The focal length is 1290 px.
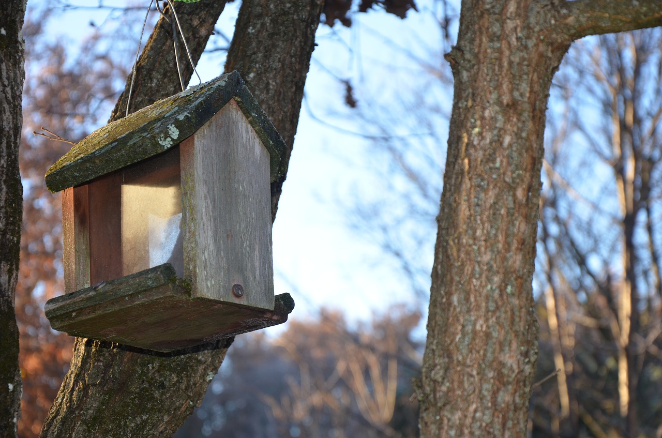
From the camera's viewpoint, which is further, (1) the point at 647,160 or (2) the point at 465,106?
(1) the point at 647,160

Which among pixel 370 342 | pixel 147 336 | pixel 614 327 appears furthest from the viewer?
pixel 370 342

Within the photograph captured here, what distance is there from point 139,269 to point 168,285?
41 centimetres

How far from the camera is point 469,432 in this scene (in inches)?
175

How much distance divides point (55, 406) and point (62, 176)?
0.98m

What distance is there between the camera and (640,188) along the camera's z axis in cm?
1433

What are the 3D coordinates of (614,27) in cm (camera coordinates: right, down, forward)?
(97, -65, 442)

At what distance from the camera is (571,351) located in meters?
15.0

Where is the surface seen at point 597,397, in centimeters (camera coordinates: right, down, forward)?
(309, 207, 1502)

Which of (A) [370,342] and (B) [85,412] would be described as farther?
(A) [370,342]

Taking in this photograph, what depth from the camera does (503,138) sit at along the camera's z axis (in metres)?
4.75

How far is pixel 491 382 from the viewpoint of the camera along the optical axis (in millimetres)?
4488

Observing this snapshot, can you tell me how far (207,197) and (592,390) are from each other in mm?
13285

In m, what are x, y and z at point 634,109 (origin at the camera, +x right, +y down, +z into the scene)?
(3.40, -1.23, 14.52)

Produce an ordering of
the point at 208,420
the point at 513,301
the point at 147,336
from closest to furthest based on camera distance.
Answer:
1. the point at 147,336
2. the point at 513,301
3. the point at 208,420

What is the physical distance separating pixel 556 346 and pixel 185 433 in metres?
18.9

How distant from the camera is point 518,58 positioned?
15.8 feet

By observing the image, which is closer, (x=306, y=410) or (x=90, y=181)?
(x=90, y=181)

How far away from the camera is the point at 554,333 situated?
14.9m

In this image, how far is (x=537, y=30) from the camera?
476 cm

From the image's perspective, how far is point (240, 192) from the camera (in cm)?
354

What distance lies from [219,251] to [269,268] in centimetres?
45

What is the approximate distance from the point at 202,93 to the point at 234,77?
0.73ft
